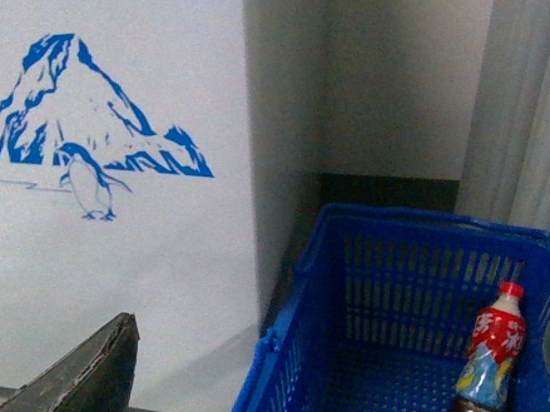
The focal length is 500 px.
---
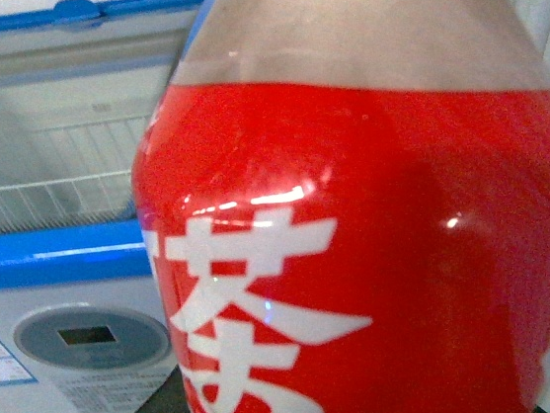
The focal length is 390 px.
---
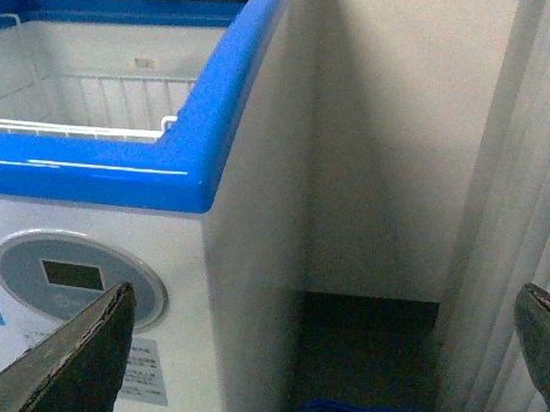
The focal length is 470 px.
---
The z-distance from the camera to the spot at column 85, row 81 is 0.868 metres.
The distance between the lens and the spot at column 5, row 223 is 0.295 metres.
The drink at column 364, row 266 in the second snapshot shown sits 0.073 metres from the camera.
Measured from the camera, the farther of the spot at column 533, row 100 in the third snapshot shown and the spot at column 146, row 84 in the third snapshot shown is the spot at column 146, row 84 in the third snapshot shown.
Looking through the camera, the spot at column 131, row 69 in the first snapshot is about 0.414 metres away.
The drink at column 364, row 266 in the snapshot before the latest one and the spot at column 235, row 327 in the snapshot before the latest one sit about 0.027 metres from each other.
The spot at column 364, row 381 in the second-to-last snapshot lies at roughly 0.072 metres from the camera.
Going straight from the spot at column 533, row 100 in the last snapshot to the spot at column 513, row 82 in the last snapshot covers 0.105 metres.
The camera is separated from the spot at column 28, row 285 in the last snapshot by 0.323 metres.
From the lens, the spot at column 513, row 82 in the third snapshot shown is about 0.718 metres away.
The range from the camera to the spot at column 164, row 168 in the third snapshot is 0.253 metres.
